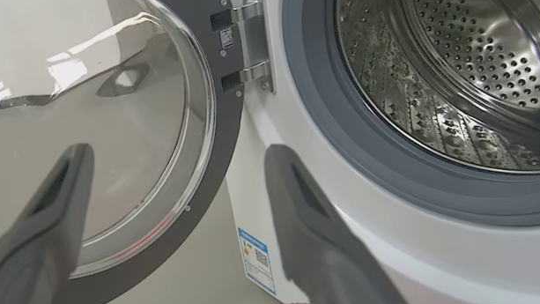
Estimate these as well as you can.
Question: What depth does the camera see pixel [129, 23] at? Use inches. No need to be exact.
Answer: 14 inches

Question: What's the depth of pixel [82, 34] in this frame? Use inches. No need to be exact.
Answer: 13 inches

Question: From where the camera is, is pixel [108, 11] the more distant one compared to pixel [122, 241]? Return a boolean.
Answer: False

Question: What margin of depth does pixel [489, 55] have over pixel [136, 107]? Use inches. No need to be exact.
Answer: 11 inches

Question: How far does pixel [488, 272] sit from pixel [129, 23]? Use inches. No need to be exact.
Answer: 15 inches

